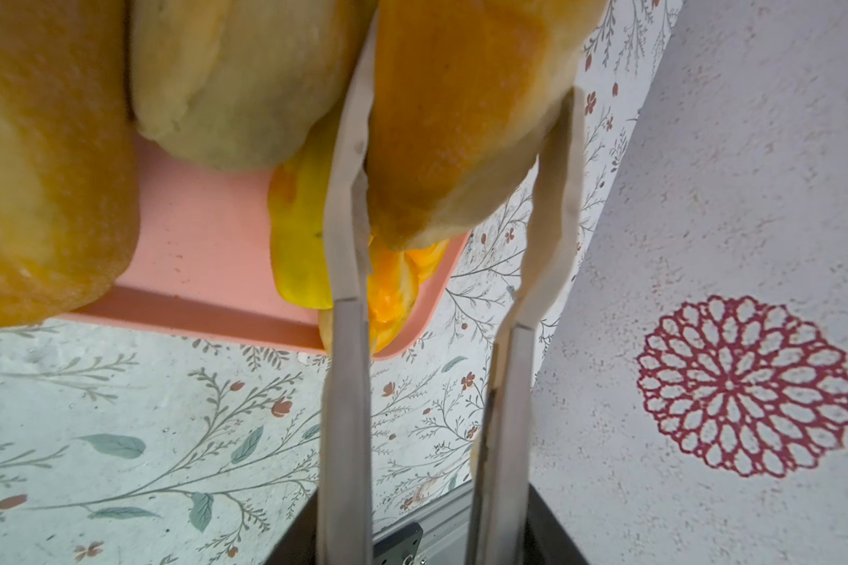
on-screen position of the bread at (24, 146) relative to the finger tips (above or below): Above.
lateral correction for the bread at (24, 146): Left.
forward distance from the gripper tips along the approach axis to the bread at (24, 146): 2 centimeters.
